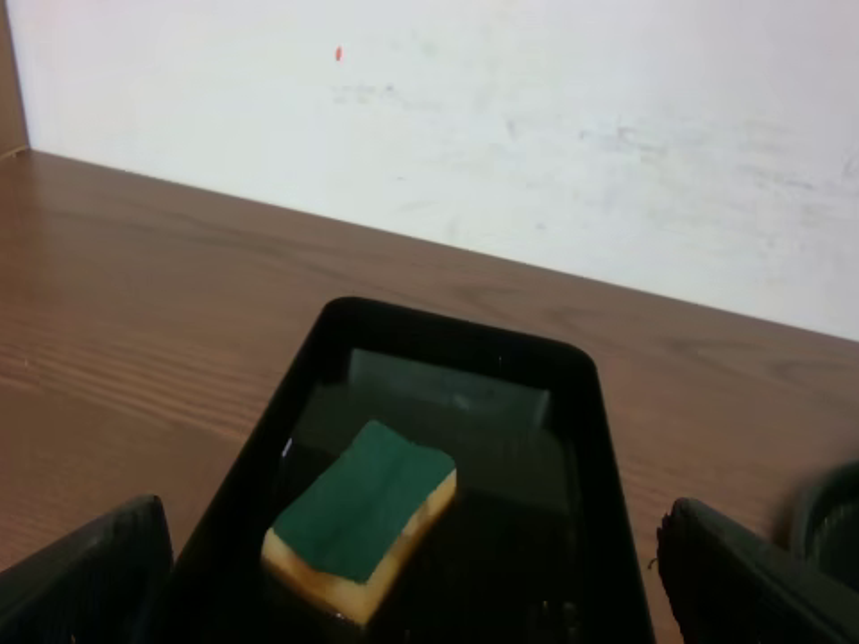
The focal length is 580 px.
Question: From the wrist camera view, is the sponge on the gripper's left side?
Answer: yes

Question: to reach the round black tray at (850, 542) the gripper should move how much each direction in its frame
Round it. Reply in plain English.
Answer: Seen from the gripper's frame, the fingertips reach the round black tray by moving 10in to the right, 7in down and 7in forward.

Question: The sponge — how far ahead of the fingertips along the approach axis? Round it. Reply in plain English.
Answer: Looking down the gripper's axis, the fingertips are behind the sponge by 5in.

Question: How far above or below the gripper's pointing line does the sponge sit in the in-hand camera? Round it. Reply in plain English.
Answer: On the wrist cam picture, the sponge is away from where the fingers aim, vertically, by 5in down.

